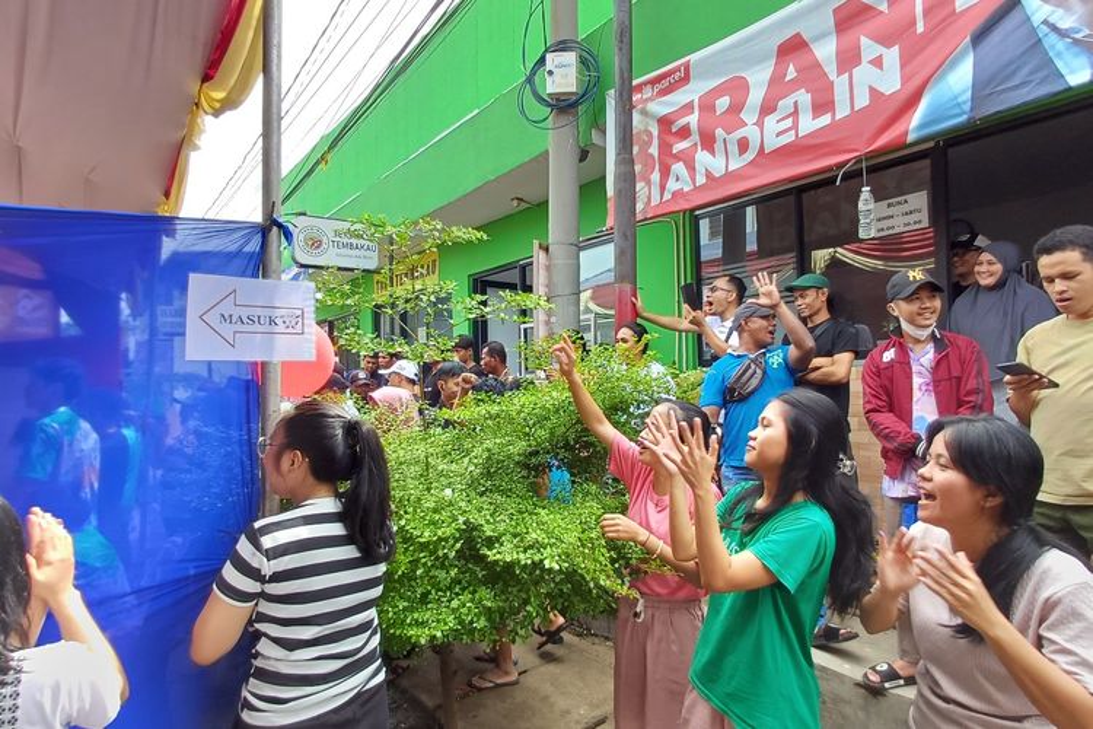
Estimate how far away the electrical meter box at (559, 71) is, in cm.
471.5
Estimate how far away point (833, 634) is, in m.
3.133
